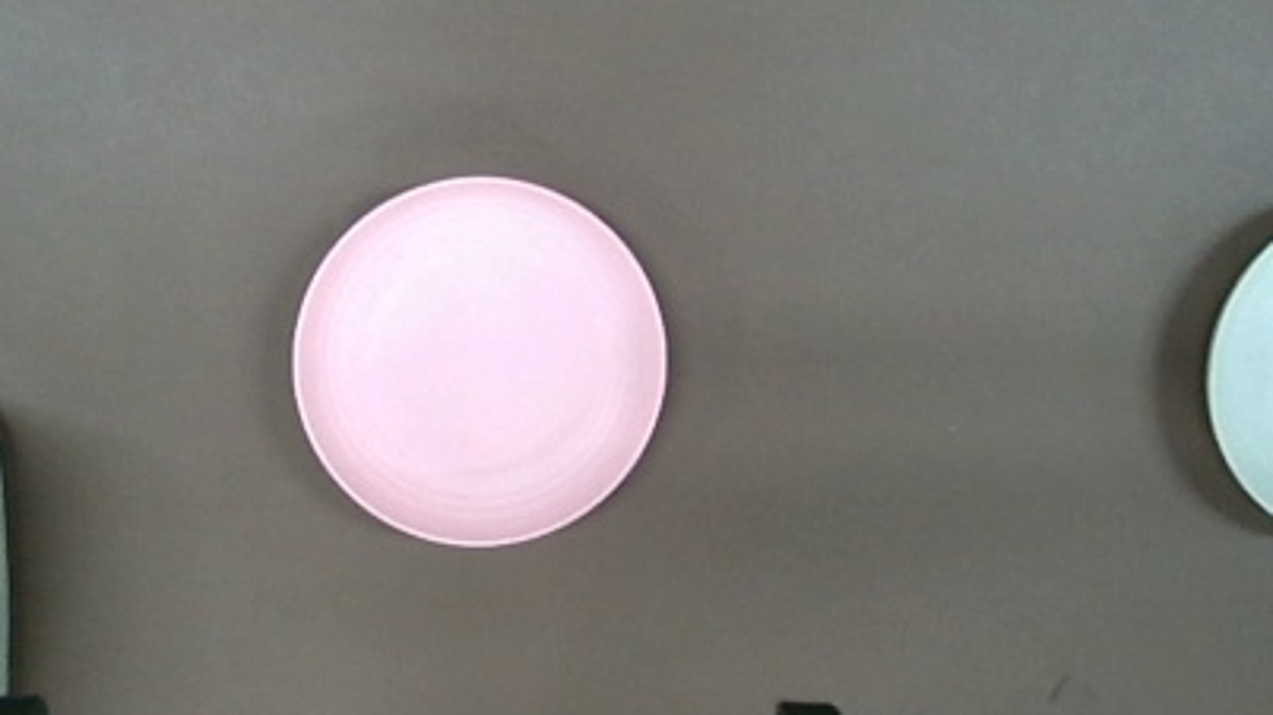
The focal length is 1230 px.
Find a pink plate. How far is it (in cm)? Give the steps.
Location: (479, 359)
Edge pixels: (292, 362), (666, 362)
Apparent size = 666 - 292 = 374 px
Real size: about 20.0 cm
Distance = focal length * real size / apparent size = 1230 * 20.0 / 374 = 65.8 cm
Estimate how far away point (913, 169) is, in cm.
67.3
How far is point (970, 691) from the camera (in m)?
0.707
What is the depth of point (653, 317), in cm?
65.8
